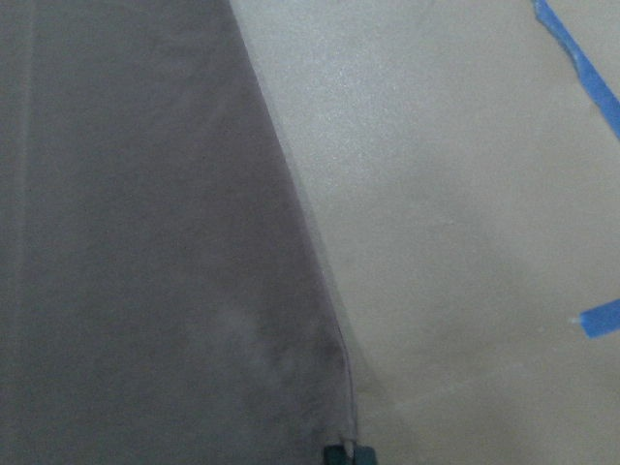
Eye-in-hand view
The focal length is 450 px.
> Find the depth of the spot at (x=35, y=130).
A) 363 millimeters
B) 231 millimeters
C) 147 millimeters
B) 231 millimeters
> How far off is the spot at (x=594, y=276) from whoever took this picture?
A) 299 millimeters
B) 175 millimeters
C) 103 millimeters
B) 175 millimeters
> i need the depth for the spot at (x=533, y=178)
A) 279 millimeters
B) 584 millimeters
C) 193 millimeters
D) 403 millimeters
C) 193 millimeters
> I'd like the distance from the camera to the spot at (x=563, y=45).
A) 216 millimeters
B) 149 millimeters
A) 216 millimeters
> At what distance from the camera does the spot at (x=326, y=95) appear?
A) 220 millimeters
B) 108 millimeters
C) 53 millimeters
A) 220 millimeters
